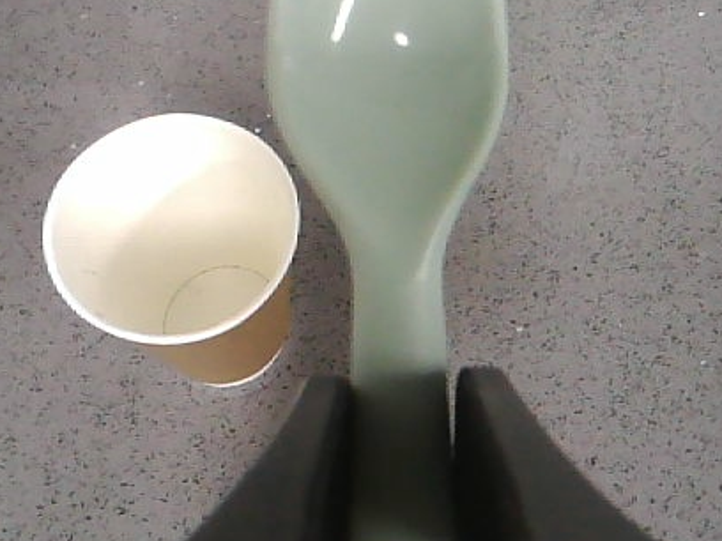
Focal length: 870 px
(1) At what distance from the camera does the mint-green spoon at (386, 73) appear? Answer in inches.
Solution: 6 inches.
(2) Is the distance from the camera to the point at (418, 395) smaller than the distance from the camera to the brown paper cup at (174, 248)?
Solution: Yes.
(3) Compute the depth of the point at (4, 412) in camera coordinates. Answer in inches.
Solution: 16 inches.
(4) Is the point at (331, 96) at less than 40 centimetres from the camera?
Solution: Yes.
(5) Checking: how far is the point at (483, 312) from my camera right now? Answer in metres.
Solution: 0.43 metres.
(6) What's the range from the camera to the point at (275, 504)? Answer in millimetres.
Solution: 84 millimetres.
